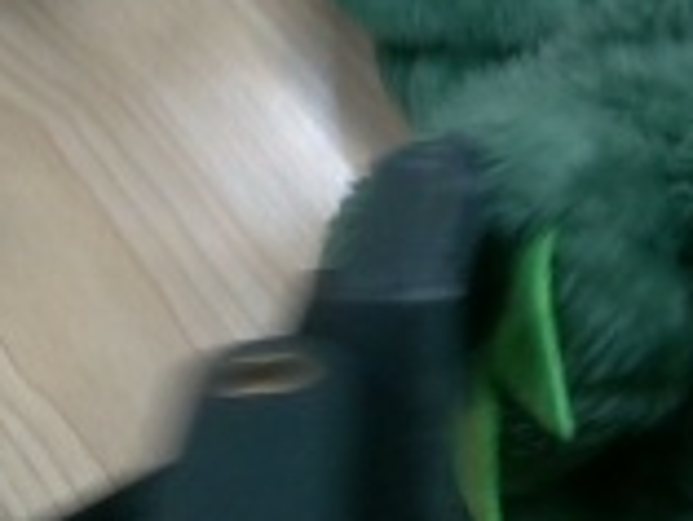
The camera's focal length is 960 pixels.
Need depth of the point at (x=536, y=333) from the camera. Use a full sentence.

The point at (x=536, y=333) appears at a camera distance of 88 mm.

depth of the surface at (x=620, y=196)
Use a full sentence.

In camera coordinates, the surface at (x=620, y=196) has a depth of 95 mm.

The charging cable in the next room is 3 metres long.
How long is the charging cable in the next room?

The charging cable is 3 metres long.

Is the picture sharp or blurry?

The picture is quite blurry.

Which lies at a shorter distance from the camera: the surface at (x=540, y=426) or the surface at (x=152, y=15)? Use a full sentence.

Between the surface at (x=540, y=426) and the surface at (x=152, y=15), the one closer to the camera is the surface at (x=540, y=426).

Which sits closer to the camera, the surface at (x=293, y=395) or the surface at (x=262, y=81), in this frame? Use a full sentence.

Comparing the surface at (x=293, y=395) and the surface at (x=262, y=81), the smaller distance from the camera belongs to the surface at (x=293, y=395).

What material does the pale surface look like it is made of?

Wood

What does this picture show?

A blurry close-up shows a dark gripper beside something furry and dark green with bright green pointed pieces, over a pale wood-grain surface.

